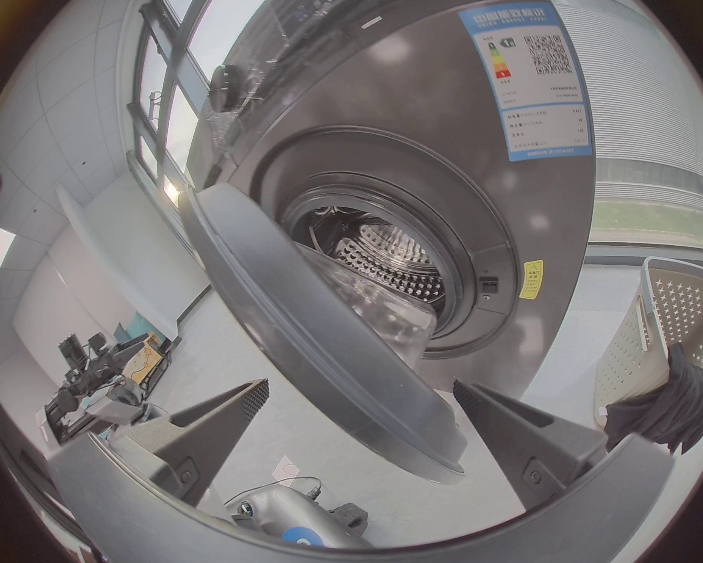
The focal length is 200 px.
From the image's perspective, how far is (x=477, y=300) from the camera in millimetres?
220

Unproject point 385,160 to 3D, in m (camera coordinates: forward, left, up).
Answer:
(0.155, -0.029, 0.105)

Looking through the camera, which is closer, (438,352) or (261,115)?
(261,115)

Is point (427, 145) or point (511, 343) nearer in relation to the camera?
point (427, 145)

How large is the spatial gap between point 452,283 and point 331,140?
0.203 m

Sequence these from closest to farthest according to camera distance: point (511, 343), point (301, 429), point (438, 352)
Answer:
point (511, 343)
point (438, 352)
point (301, 429)

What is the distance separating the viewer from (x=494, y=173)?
0.115 metres

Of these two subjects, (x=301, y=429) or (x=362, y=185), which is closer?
(x=362, y=185)

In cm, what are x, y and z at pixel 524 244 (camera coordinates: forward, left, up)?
(13.7, -15.3, 3.3)

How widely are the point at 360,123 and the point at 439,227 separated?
4.73 inches

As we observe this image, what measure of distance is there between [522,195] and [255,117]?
264 mm

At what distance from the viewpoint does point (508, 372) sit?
0.925 ft

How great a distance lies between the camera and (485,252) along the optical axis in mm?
170

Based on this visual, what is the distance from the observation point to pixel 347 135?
0.149 meters

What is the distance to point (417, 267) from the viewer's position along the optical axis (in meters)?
0.546

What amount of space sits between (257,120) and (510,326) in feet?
1.283

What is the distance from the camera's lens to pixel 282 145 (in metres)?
0.184

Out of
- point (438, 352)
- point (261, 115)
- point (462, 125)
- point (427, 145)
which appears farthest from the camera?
point (438, 352)

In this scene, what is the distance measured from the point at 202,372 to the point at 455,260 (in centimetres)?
191.7

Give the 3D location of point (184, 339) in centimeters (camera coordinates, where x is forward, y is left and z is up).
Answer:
(216.3, 230.0, -78.7)

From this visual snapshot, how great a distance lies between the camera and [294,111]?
14.6cm

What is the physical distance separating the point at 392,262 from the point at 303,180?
0.421m

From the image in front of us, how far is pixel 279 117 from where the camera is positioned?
156 mm
